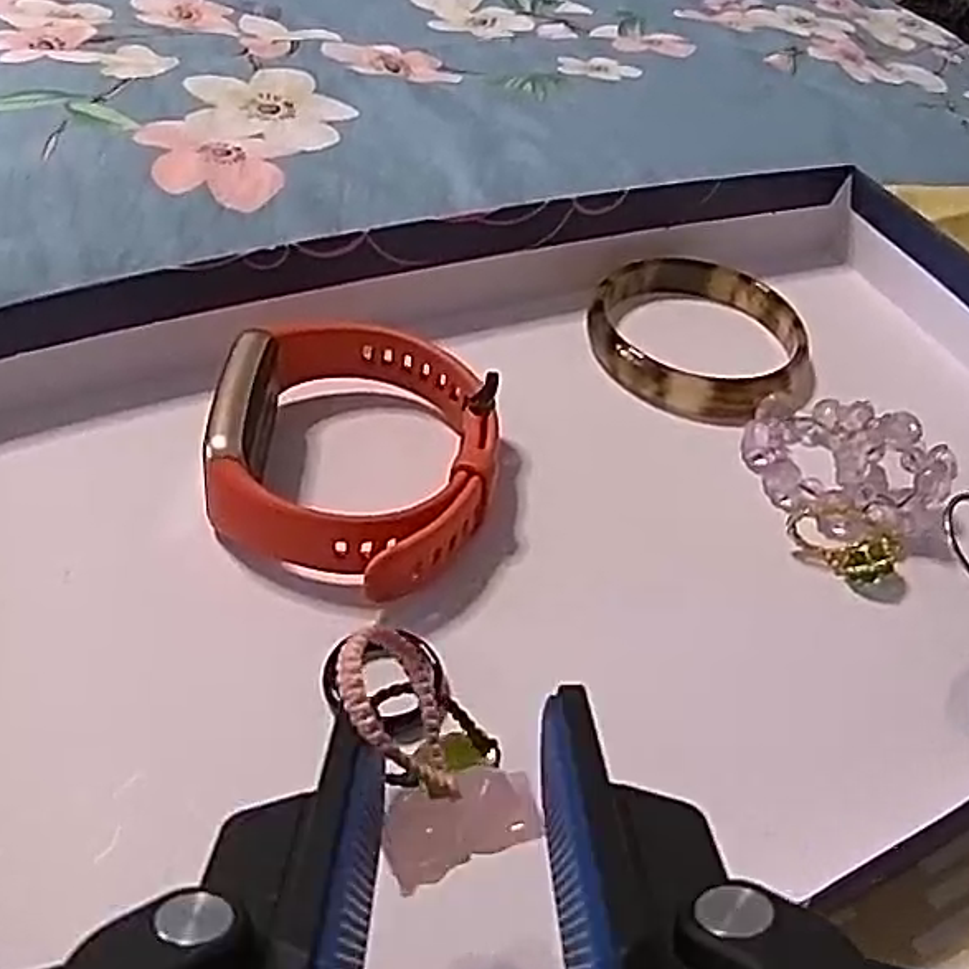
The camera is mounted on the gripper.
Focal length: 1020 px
From the camera's own point of view, is the shallow white tray at pixel (93,684) toward its right or left? Return JSON.
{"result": "left"}

Assuming x increases rightward, does the shallow white tray at pixel (93,684) have a smaller x-coordinate than the image's centre pixel? Return JSON.
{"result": "yes"}

